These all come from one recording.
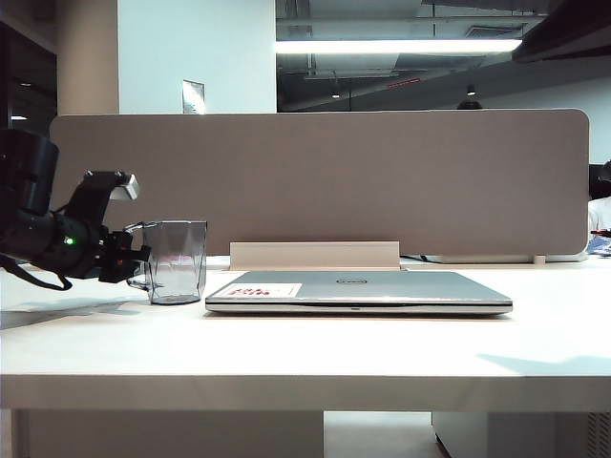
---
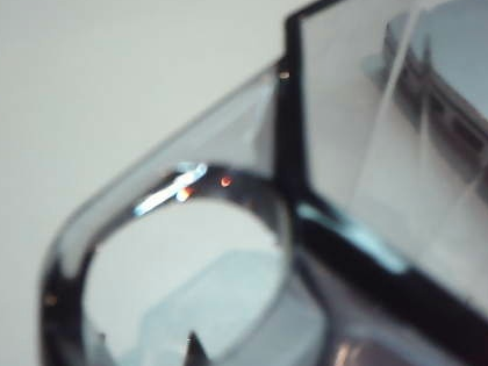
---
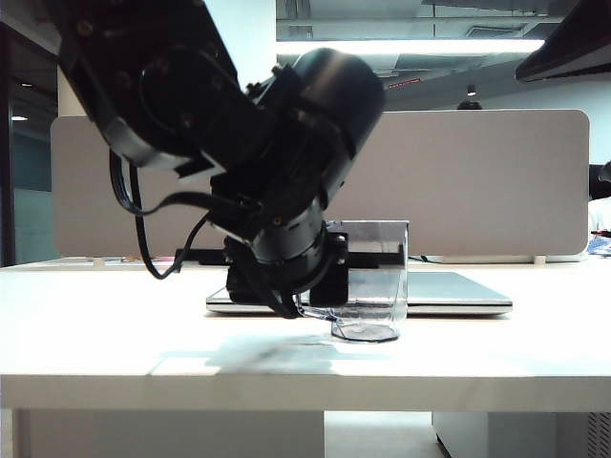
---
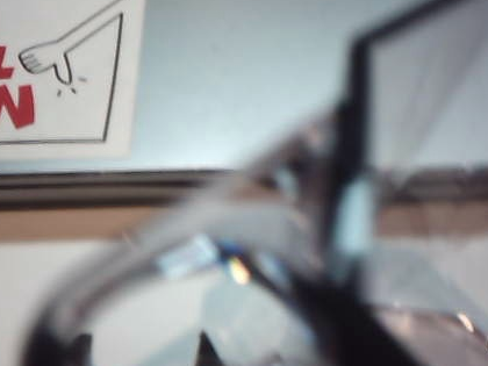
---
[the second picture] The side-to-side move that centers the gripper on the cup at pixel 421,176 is 3.3 in to the right.
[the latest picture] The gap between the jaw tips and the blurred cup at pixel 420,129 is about 4.1 in.
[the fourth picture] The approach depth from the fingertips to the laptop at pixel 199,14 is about 4.8 in.
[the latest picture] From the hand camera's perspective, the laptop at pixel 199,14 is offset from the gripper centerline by 1.1 in up.
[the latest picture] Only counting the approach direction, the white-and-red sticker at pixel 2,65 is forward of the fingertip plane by 3.9 in.
